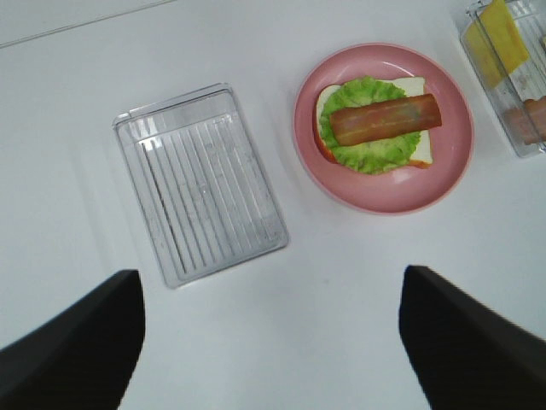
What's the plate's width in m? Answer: ~0.202 meters
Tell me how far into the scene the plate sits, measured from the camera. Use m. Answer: ~0.488 meters
